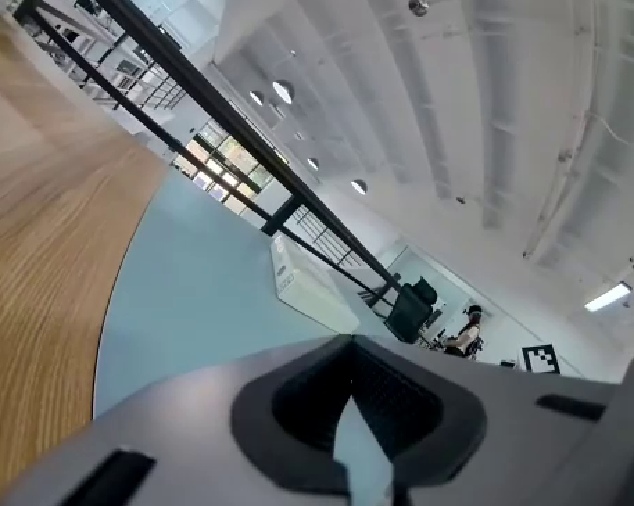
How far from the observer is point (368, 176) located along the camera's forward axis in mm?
5757

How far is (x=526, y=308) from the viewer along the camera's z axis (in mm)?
3182

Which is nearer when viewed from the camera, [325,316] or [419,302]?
[325,316]

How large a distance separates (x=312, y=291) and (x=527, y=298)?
5382mm

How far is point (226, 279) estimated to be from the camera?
36.9cm

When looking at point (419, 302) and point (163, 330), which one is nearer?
point (163, 330)

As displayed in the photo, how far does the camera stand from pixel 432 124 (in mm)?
2900

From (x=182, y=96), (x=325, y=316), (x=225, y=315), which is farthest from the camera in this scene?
(x=182, y=96)

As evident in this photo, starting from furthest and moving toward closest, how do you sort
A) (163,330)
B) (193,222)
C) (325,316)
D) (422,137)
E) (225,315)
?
(422,137) → (325,316) → (193,222) → (225,315) → (163,330)

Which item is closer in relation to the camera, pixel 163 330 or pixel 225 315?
pixel 163 330

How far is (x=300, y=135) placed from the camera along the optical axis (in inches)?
231.70

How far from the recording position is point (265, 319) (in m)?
0.365

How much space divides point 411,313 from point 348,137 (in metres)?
4.732

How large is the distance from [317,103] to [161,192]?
526.8cm

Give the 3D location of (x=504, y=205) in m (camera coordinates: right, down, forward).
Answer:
(3.465, -0.849, 2.918)

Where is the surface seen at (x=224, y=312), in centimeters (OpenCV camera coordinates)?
(-13.6, 8.7, 29.6)

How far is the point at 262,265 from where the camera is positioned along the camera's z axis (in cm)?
55.4

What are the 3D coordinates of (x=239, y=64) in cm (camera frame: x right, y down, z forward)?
(-222.8, -483.6, 421.9)

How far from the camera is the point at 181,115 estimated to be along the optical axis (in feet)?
14.465

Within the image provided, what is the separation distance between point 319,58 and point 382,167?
3.030m

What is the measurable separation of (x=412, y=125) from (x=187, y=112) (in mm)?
5429

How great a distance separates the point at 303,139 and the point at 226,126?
6208 millimetres

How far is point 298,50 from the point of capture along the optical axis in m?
3.181
